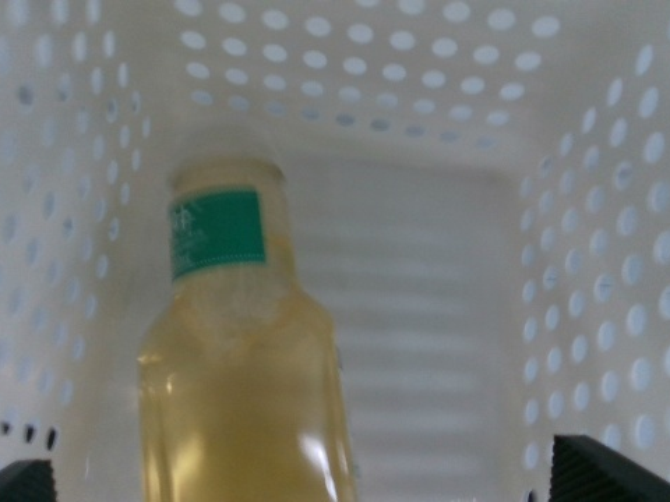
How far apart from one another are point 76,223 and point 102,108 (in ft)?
0.13

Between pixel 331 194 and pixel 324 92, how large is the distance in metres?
0.04

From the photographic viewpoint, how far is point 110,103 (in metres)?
0.22

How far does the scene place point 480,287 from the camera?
0.850 ft

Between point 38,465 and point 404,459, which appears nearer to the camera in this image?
point 38,465

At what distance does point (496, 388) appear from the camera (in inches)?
9.81

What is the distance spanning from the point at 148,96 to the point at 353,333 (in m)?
0.12

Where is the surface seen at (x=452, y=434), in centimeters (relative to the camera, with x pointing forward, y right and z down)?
(24.4, 4.6, 7.1)

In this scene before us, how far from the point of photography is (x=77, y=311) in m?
0.22

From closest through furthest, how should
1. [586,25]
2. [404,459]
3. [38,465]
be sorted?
1. [38,465]
2. [586,25]
3. [404,459]

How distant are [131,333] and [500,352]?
0.14m

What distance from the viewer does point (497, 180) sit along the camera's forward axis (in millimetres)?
269

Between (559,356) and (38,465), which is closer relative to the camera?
(38,465)

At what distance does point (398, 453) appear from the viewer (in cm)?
24.1

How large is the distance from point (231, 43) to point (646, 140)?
5.60 inches

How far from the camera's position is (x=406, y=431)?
243 millimetres

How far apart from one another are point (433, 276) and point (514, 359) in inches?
1.79

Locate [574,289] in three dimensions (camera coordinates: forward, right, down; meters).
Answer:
(0.226, 0.086, 0.014)

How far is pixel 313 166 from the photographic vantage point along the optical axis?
26.8 cm

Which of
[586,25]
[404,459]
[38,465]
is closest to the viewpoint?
[38,465]

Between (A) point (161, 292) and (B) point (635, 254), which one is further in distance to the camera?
(A) point (161, 292)

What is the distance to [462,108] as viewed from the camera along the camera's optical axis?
24.4 cm

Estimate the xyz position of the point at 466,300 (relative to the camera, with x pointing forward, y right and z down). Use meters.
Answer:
(0.258, 0.054, 0.020)
